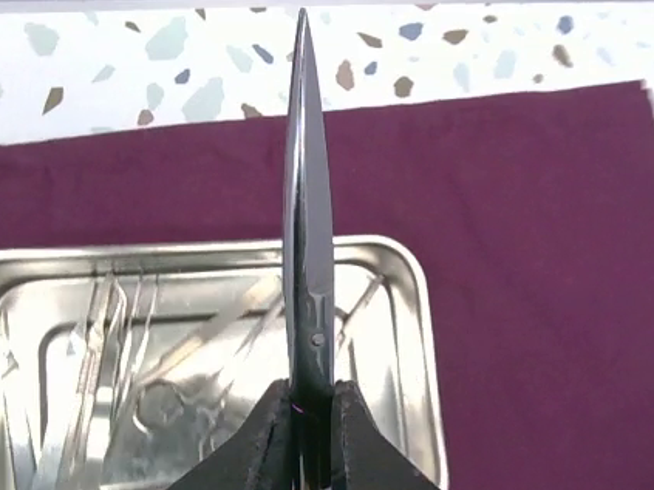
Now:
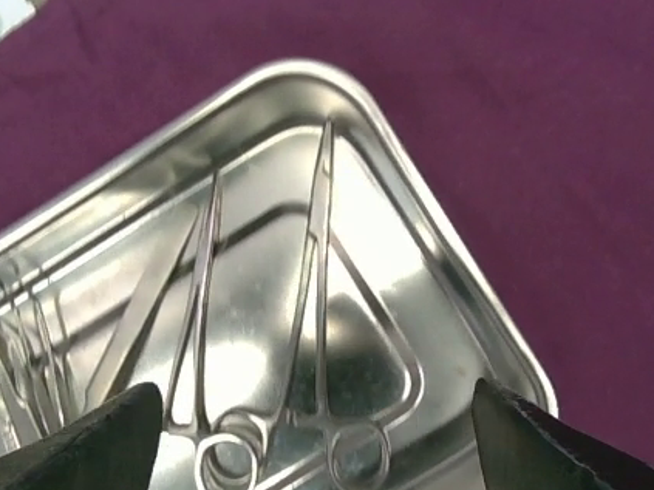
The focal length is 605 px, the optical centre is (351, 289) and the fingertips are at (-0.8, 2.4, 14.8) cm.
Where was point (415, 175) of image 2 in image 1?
[428, 332]
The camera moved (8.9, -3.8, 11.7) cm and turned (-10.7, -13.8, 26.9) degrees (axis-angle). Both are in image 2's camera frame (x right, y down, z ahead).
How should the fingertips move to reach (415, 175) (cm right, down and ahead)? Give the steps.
Match in image 1: (428, 332)
Lens distortion: small
Without the rotation = (428, 332) rotated by (10.7, 13.8, -26.9) degrees = (565, 143)
Shift in x = 565 - 415 = 150 px
Pixels from centre = 565 - 351 = 214 px
Depth = (focal length · move right - pixels from centre · move ahead) / shift = (605 · 8.9 - 214 · 11.7) / 150 = (5384.5 - 2503.8) / 150 = 2880.7 / 150 = 19.2 cm
Right of the camera = (x - centre x) · depth / focal length = (415 - 351) · 19.2 / 605 = 2.0 cm
Down from the camera = (y - centre y) · depth / focal length = (175 - 289) · 19.2 / 605 = -3.6 cm
Offset = (right, down, depth) - fingertips = (2.0, -3.6, 19.2) - (-0.8, 2.4, 14.8) = (2.8, -6.0, 4.4) cm
Is that point where the fingertips would close? no
